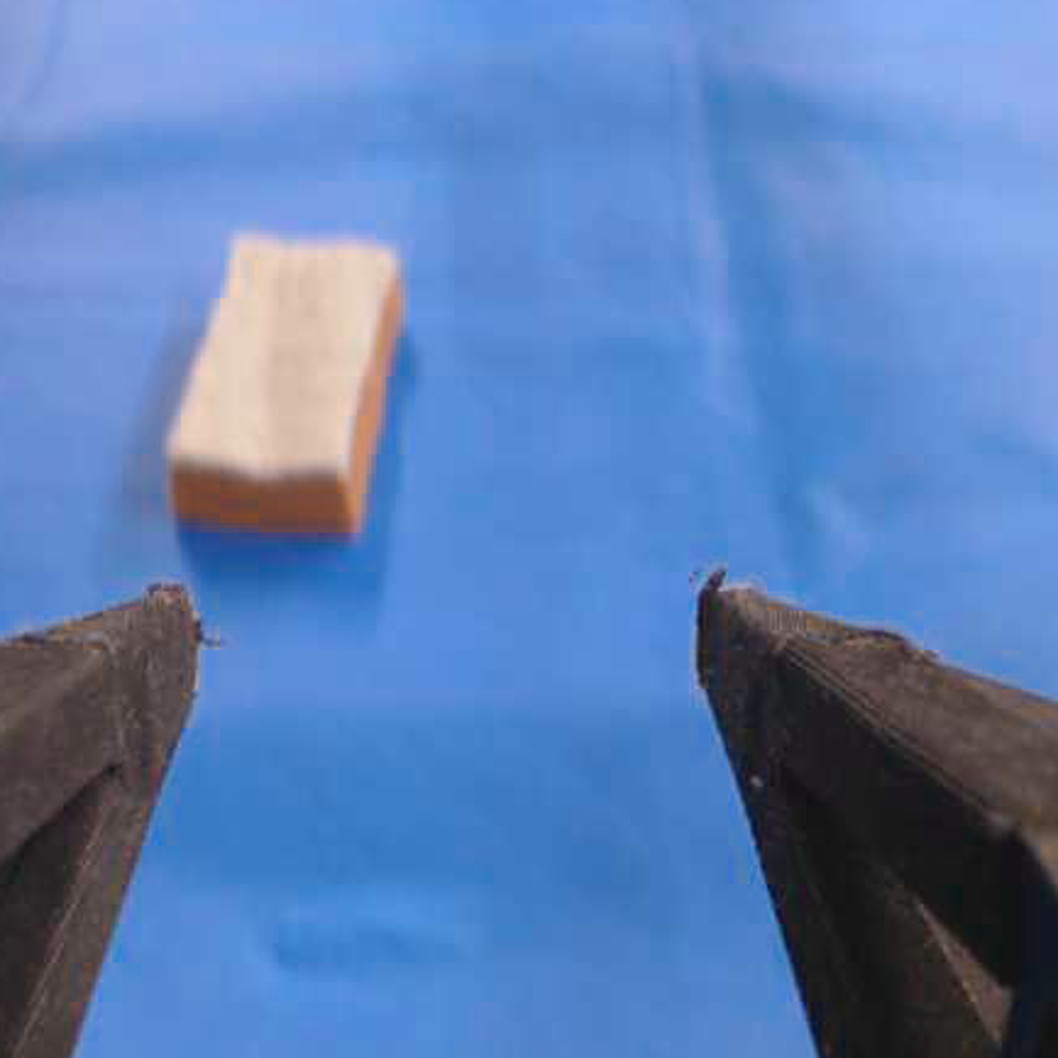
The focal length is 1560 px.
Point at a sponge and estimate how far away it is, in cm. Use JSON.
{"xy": [272, 443], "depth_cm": 45.0}
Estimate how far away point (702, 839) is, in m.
0.397
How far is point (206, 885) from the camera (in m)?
0.392
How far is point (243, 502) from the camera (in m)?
0.459
